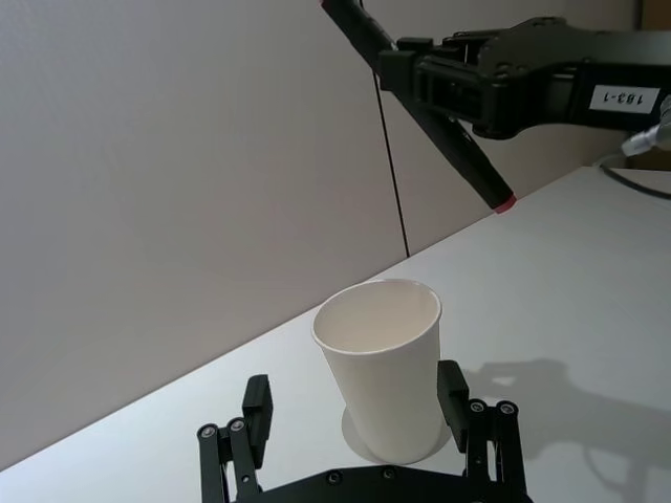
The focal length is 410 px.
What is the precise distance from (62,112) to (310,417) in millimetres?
330

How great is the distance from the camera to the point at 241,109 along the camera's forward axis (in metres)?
0.42

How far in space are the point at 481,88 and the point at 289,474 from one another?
28.7 centimetres

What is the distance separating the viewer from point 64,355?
0.38 metres

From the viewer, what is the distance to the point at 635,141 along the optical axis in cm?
14.7

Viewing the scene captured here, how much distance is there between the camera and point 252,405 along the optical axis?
6.18 inches

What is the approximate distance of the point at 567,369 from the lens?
0.34 metres

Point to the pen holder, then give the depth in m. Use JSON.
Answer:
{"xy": [383, 362], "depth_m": 0.246}

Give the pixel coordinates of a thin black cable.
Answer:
(390, 157)

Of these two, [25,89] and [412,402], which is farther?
[25,89]

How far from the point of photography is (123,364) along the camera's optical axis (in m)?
0.41

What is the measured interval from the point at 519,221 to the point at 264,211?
0.38 meters

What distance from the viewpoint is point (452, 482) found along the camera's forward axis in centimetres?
11.5

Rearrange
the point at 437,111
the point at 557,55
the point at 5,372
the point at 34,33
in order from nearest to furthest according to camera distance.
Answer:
the point at 557,55
the point at 437,111
the point at 34,33
the point at 5,372

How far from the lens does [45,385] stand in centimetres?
37.9

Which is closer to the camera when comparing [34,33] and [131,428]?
[34,33]

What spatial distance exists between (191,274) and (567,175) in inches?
25.62

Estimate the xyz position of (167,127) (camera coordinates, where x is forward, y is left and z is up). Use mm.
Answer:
(385, 159, 111)

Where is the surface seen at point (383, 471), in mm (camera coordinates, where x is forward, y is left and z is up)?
(119, -13, -65)
